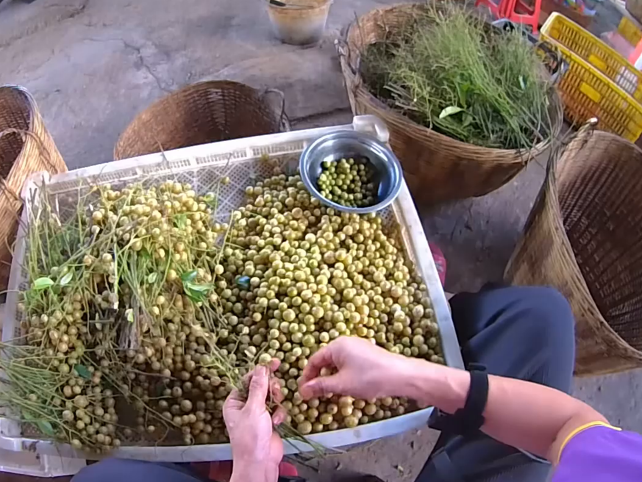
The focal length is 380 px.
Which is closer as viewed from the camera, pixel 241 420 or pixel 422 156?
pixel 241 420

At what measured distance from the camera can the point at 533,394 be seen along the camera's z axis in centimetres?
33.2

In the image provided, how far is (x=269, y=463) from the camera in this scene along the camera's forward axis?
13.79 inches

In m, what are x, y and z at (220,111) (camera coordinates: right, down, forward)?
(-0.316, -0.417, 1.129)

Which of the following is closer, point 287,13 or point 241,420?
point 241,420

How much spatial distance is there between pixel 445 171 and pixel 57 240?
787 mm

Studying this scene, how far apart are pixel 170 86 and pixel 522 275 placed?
1.377m

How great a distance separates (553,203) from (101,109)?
1545mm

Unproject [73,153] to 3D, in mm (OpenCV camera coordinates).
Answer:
(-900, -319, 1132)

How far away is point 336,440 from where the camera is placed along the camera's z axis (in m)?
0.487

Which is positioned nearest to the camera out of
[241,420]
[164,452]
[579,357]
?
[241,420]

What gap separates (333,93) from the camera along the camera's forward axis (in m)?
1.245

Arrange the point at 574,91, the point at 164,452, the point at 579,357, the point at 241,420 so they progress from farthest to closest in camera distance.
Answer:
the point at 574,91 → the point at 579,357 → the point at 164,452 → the point at 241,420

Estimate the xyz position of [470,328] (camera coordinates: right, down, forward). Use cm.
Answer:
(26.1, 15.0, 60.0)

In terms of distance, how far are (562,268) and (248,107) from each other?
94.2cm

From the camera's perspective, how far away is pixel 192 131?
113.6 cm

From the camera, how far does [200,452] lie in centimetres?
45.3

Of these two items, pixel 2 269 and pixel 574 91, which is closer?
pixel 2 269

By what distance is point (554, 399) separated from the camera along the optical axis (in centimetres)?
32.1

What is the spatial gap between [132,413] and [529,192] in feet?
4.160

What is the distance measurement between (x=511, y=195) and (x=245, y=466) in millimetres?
1121

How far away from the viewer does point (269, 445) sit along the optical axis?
1.187 feet

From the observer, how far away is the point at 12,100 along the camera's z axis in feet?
2.563
